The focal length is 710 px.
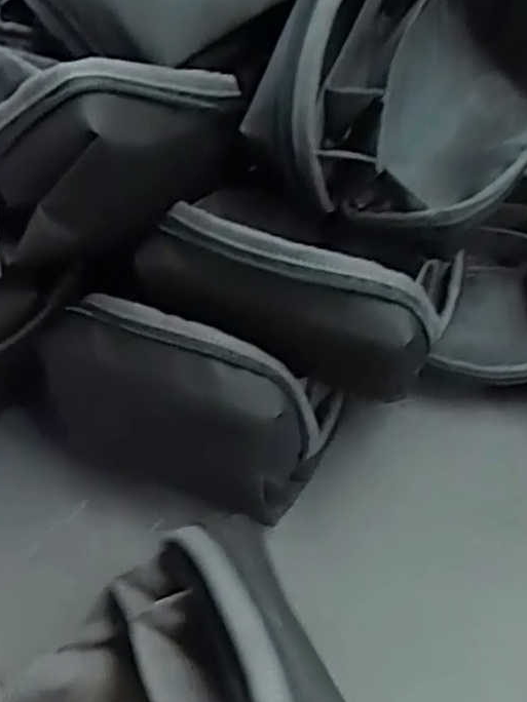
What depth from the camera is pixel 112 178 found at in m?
0.368

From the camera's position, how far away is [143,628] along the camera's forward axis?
0.302 m

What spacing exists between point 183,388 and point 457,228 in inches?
6.68

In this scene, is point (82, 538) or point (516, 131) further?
point (82, 538)

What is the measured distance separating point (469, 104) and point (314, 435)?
21.1 centimetres

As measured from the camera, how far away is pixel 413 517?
48.4cm

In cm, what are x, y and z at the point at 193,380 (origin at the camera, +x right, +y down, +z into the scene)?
(-3.6, 1.6, 37.4)

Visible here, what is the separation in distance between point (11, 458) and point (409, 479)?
0.932 ft

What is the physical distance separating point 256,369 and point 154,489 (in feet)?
0.410

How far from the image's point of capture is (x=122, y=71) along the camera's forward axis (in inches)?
13.13

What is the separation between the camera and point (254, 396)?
0.367 metres

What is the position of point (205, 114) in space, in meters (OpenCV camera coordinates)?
(-0.029, -0.118, 0.374)

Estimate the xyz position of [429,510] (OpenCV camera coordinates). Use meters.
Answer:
(0.116, 0.111, 0.483)

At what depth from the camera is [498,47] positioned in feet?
1.351

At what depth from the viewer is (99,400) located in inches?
16.02

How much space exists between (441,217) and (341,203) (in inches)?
2.12

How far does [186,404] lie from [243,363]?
0.123 feet

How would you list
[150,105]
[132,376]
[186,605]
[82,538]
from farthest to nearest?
[82,538] > [132,376] > [150,105] > [186,605]

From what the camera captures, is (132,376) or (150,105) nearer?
(150,105)

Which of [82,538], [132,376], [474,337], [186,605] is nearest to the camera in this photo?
[186,605]

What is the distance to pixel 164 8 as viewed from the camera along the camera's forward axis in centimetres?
52.8

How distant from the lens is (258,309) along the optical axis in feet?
1.220
